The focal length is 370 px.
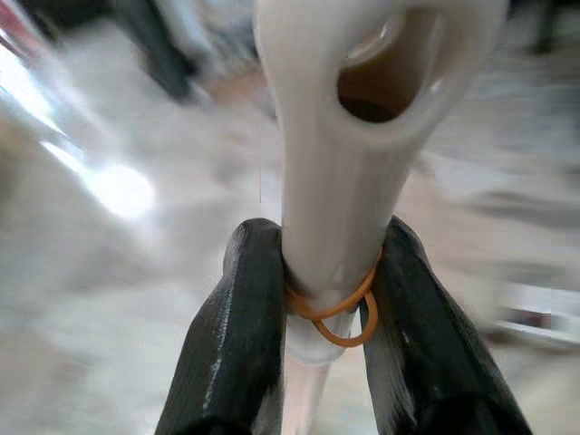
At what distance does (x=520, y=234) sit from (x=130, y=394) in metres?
1.008

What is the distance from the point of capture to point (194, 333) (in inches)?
2.44

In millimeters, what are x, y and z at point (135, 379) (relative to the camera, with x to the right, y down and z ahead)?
(-374, 394, 886)

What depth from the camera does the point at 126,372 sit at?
0.902 m

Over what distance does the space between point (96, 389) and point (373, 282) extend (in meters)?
1.041

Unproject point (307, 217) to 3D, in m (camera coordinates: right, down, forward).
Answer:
(0.003, 0.000, 0.067)

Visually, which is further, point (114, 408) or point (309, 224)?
point (114, 408)

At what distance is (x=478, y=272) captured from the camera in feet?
2.834

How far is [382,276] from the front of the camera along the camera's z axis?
68 millimetres

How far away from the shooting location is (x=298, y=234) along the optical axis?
0.070 metres

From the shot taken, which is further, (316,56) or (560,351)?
(560,351)

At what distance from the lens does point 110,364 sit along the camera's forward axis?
92.7 cm

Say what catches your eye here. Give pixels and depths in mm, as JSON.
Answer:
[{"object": "broom handle", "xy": [349, 181], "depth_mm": 61}]

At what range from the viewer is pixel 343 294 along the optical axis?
0.077 metres

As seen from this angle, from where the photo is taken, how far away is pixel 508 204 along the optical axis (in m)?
0.942

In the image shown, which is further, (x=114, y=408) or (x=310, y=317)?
(x=114, y=408)

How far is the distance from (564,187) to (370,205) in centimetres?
110.8

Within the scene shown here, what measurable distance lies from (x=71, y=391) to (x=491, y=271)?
1.055m
